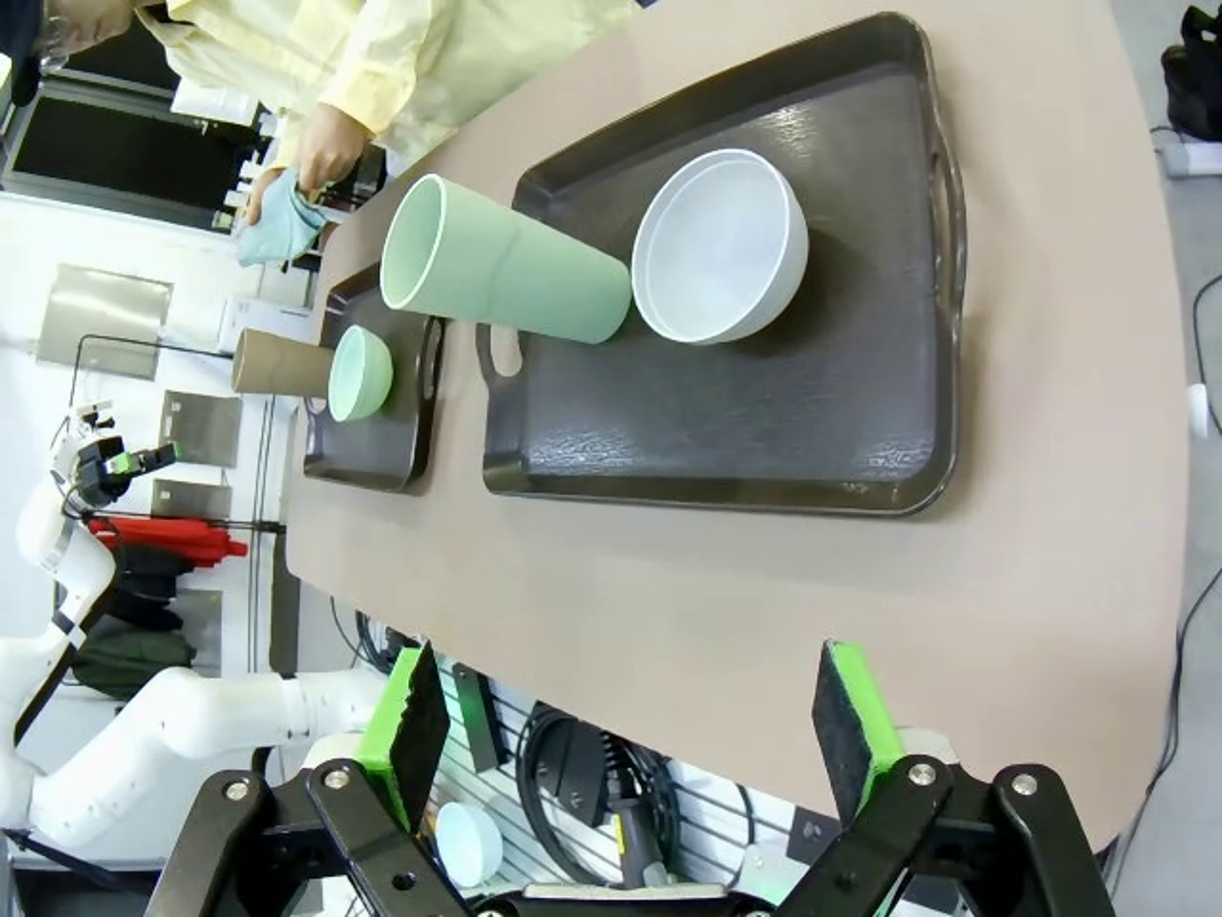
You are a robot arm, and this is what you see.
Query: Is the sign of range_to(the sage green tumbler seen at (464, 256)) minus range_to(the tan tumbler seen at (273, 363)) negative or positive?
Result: Negative
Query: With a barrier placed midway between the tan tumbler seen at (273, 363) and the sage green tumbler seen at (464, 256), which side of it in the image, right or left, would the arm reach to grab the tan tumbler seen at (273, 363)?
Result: Left
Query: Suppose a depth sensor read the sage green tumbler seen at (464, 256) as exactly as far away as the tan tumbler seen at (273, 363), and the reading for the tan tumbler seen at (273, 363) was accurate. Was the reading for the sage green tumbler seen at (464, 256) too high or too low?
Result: Too high
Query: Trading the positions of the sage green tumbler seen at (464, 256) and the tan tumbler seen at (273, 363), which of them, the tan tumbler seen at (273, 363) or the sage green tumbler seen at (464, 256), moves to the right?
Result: The tan tumbler
